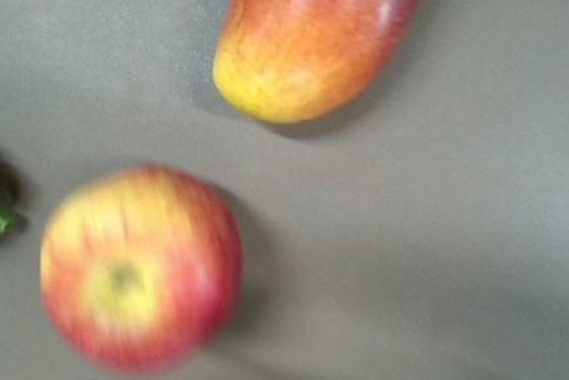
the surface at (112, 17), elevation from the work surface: 0.0 cm
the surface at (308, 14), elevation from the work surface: 5.1 cm
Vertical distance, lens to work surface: 22.2 cm
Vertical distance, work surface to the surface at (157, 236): 6.2 cm
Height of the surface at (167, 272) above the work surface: 6.3 cm
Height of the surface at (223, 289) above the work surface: 5.3 cm
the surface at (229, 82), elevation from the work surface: 3.8 cm
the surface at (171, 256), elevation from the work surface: 6.2 cm
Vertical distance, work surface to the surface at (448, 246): 0.0 cm
